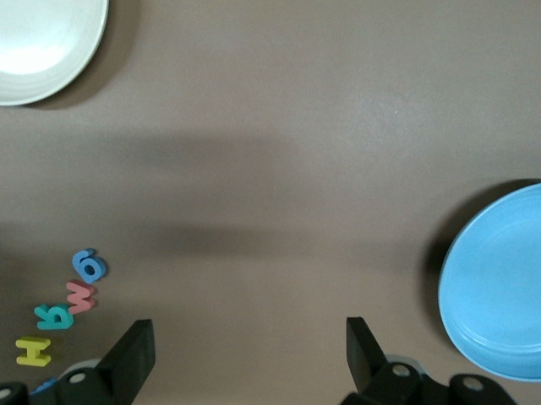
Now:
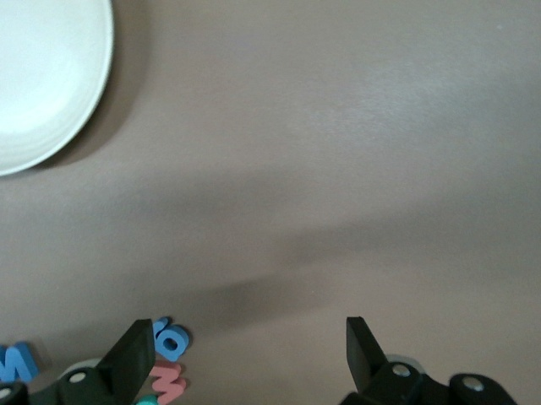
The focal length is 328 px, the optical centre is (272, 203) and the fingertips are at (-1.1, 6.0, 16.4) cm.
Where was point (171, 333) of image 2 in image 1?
[92, 262]
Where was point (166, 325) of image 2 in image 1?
[90, 254]
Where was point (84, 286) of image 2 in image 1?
[34, 206]
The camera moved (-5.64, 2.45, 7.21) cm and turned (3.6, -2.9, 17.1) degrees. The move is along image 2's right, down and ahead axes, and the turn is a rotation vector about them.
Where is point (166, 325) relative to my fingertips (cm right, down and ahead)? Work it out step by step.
In image 1: (90, 254)
Lens distortion: small
Without the rotation = (90, 254) rotated by (-3.6, 2.9, -17.1) degrees = (134, 322)
Shift in x = 134 - 166 = -32 px
Pixels from centre = 134 - 272 = -138 px
Depth = (focal length * move right - pixels from centre * move ahead) / shift = (328 * (-5.64) - (-138) * 7.21) / (-32) = (-1849.92 - (-994.98)) / (-32) = -854.94 / (-32) = 26.7 cm
Right of the camera = (x - centre x) * depth / focal length = (166 - 272) * 26.7 / 328 = -8.6 cm
Down from the camera = (y - centre y) * depth / focal length = (325 - 203) * 26.7 / 328 = 9.9 cm
From the fingertips = (right, down, depth) - fingertips = (-8.6, 9.9, 26.7) - (-1.1, 6.0, 16.4) = (-7.5, 3.9, 10.3) cm
Is that point where the fingertips would close? no
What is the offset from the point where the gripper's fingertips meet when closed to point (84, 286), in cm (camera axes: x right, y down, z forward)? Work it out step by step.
In image 1: (34, 206)
Lens distortion: small, but the point shifts too little to triangulate reliably
Depth: about 25.7 cm
Right of the camera: about -14.9 cm
Down from the camera: about 6.6 cm
From the fingertips = (right, down, depth) - fingertips = (-14.9, 6.6, 25.7) - (-1.1, 6.0, 16.4) = (-13.8, 0.6, 9.3) cm
Is that point where the fingertips would close? no
